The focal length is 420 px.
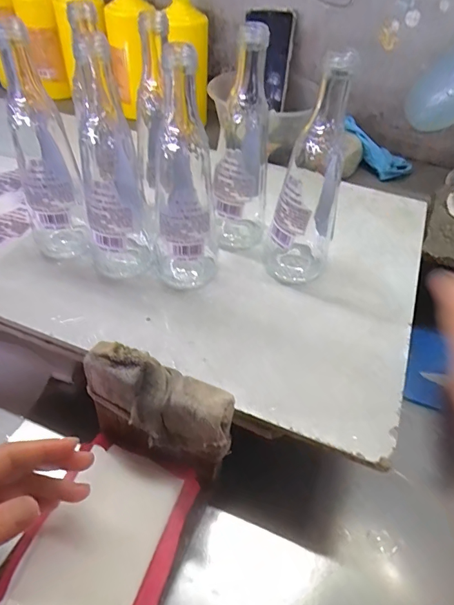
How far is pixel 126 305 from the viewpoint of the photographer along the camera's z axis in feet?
1.35

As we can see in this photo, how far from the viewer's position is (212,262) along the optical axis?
442mm

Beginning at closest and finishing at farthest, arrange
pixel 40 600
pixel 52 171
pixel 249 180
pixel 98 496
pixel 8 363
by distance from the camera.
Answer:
pixel 40 600 < pixel 98 496 < pixel 52 171 < pixel 249 180 < pixel 8 363

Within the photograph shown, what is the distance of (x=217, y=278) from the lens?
44.6 cm

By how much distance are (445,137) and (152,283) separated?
1.774ft

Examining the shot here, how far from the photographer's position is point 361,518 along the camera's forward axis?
1.316 ft

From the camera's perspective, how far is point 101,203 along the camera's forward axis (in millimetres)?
373

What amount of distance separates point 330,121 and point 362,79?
14.73 inches

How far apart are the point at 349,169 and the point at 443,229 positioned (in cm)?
17.0

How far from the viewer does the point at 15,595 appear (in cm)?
29.4

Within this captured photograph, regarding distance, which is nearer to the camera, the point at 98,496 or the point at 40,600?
the point at 40,600

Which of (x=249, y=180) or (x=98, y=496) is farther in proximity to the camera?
(x=249, y=180)

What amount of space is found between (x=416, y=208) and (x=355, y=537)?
0.41 meters

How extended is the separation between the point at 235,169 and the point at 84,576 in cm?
36.9

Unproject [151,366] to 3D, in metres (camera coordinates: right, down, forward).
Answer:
(-0.061, 0.052, 0.336)

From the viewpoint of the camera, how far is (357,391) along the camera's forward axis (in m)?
0.36

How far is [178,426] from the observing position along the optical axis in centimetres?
31.9

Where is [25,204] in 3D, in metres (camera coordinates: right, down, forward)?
(-0.243, -0.118, 0.502)

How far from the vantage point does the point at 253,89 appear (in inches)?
14.75

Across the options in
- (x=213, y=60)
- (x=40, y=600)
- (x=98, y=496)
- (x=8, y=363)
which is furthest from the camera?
(x=213, y=60)

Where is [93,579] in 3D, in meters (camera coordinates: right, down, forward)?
(-0.097, 0.201, 0.303)

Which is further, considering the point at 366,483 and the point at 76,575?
the point at 366,483

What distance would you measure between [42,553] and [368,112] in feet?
2.38
